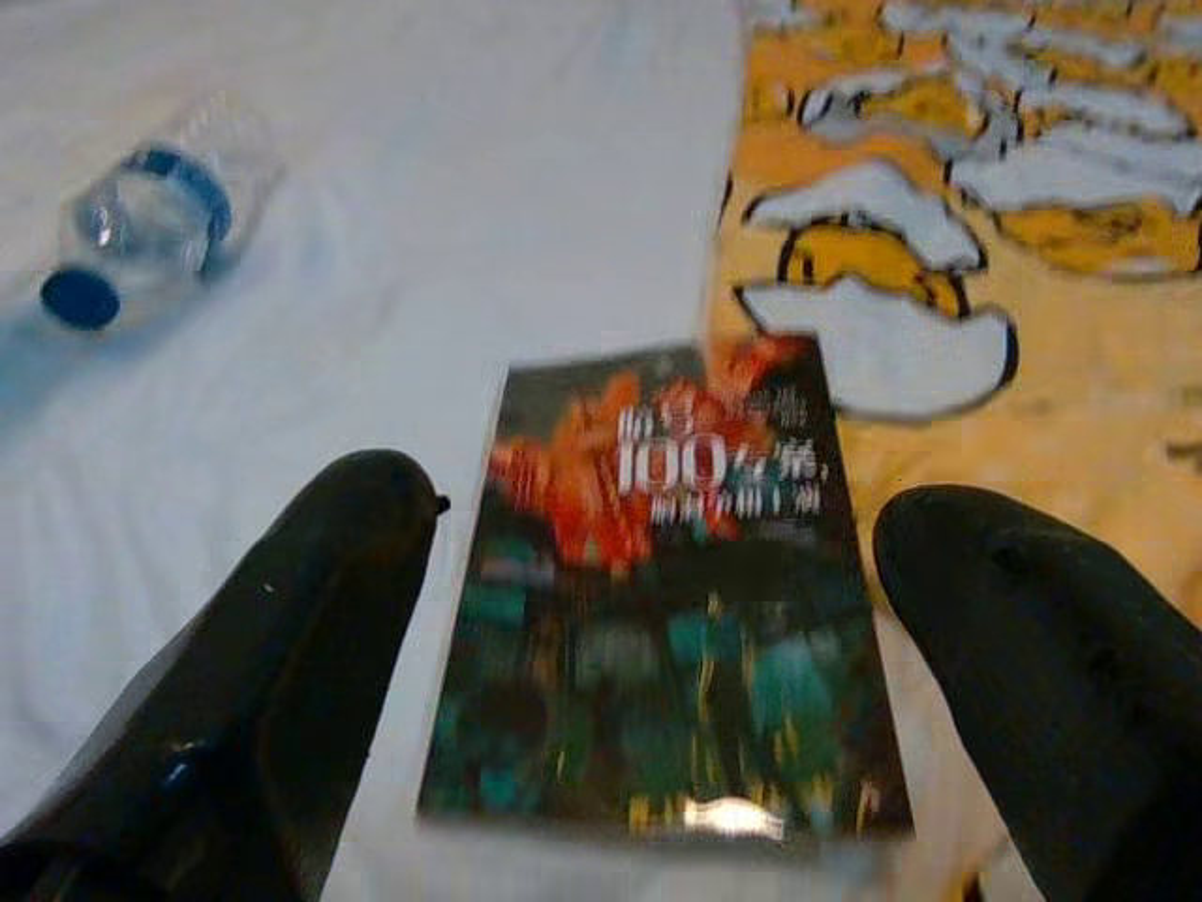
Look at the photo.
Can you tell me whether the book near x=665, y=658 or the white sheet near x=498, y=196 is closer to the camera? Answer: the book
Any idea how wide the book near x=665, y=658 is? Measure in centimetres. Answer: about 14.2 centimeters
